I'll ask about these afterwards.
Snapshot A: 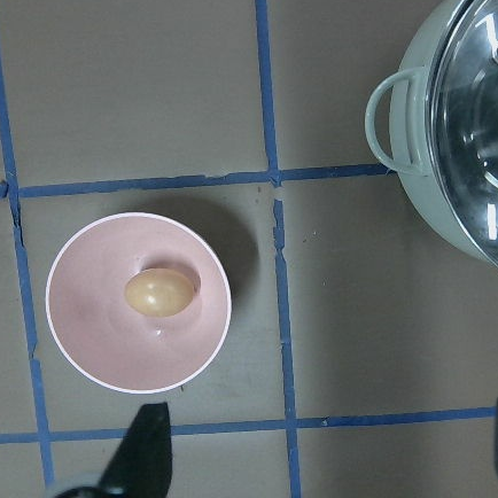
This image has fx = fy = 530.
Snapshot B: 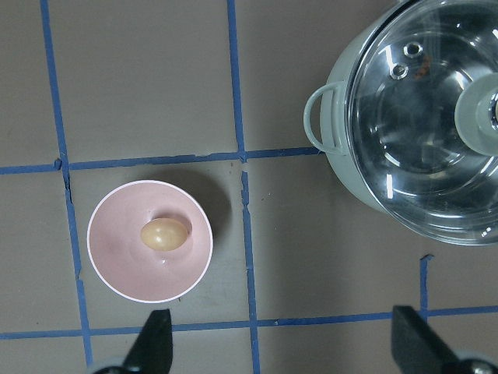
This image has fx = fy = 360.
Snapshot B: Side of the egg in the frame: left.
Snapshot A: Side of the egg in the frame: left.
